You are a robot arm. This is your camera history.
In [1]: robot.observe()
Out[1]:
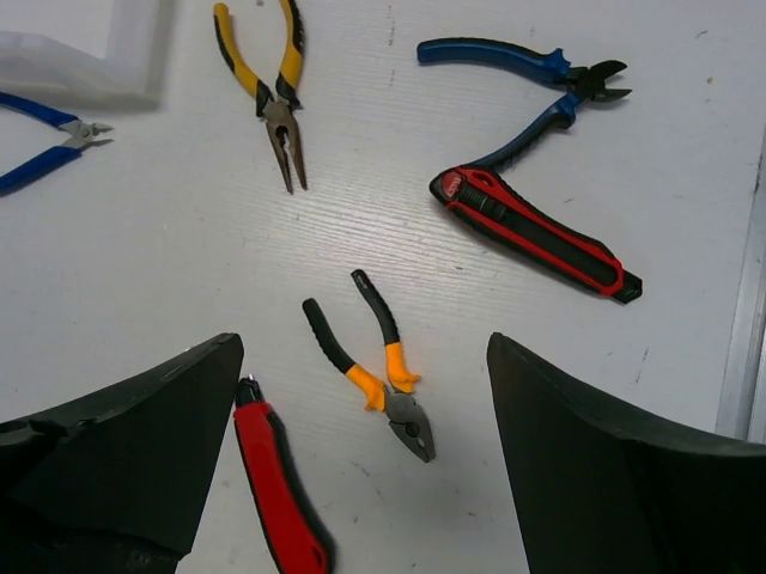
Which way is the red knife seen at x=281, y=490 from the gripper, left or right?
From what I can see, left.
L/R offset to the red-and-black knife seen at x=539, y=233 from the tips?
That's 11.0 centimetres right.
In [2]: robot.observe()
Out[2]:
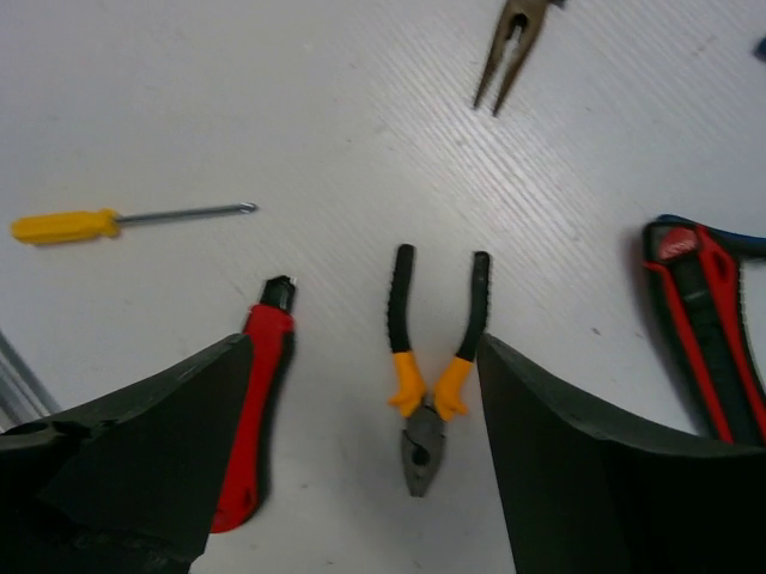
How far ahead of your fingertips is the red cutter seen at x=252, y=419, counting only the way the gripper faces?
3.5 centimetres.
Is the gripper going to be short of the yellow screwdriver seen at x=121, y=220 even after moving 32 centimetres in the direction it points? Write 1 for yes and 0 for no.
0
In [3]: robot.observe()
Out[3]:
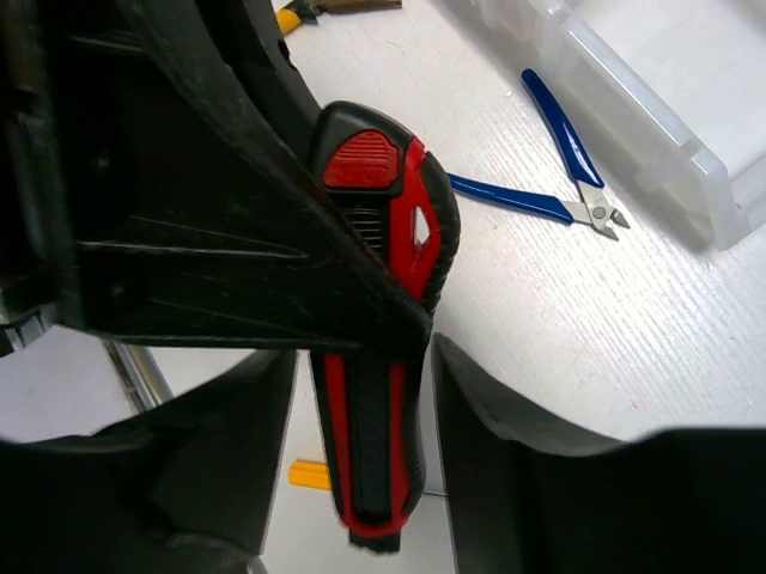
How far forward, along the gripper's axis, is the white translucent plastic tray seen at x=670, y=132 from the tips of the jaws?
That'd be 11.5 centimetres.
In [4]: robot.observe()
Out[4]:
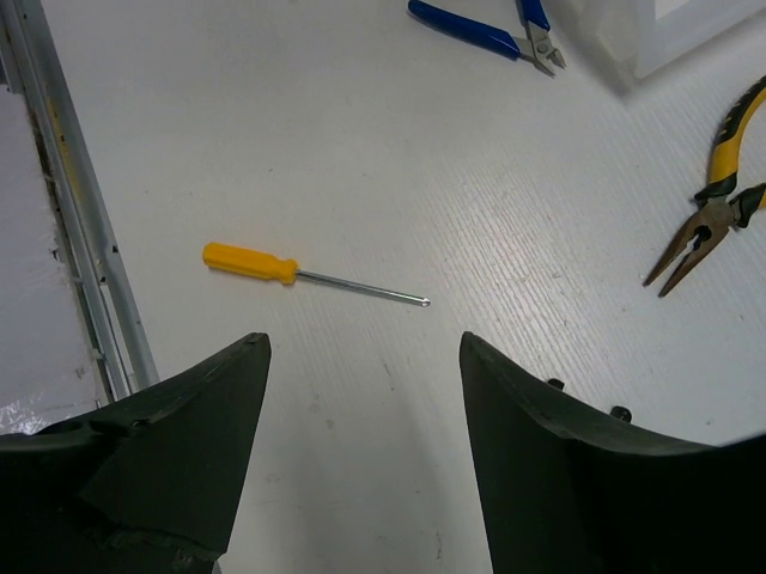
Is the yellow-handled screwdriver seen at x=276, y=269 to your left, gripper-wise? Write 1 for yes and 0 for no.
1
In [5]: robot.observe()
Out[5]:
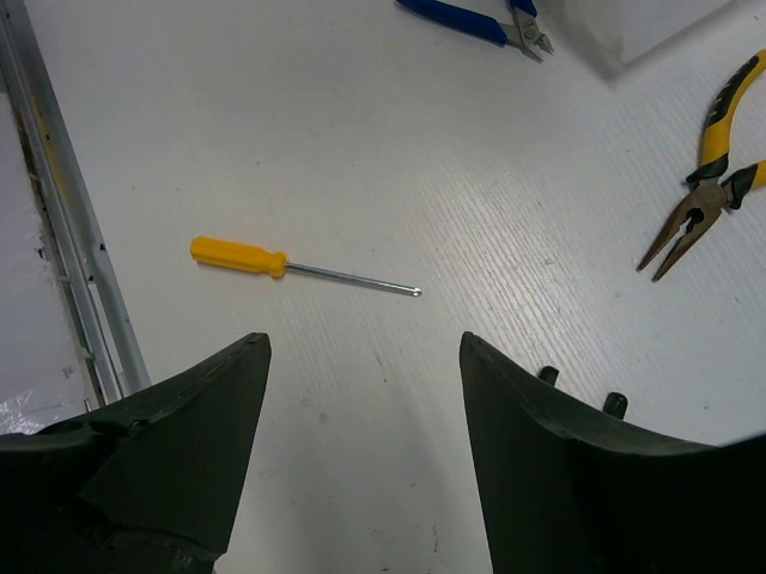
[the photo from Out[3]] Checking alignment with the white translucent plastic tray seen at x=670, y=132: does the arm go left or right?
For the white translucent plastic tray seen at x=670, y=132, it's right.
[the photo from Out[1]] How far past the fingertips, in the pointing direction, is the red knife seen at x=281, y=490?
1.7 centimetres more.
